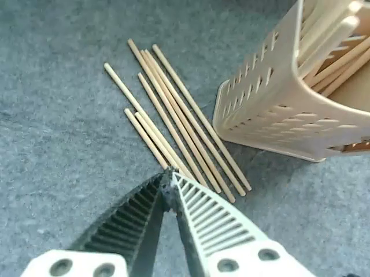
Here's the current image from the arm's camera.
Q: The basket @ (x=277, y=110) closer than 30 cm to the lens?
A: Yes.
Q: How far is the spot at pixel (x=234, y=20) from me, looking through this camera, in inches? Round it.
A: The depth is 13 in.
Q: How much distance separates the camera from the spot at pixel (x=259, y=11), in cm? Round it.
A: About 33 cm.
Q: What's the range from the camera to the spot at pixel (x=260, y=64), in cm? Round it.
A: Estimated at 19 cm.
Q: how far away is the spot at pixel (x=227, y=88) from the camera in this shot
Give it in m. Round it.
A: The camera is 0.27 m from the spot at pixel (x=227, y=88).
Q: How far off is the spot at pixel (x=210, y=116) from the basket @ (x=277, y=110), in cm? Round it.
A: Around 12 cm, point to point.
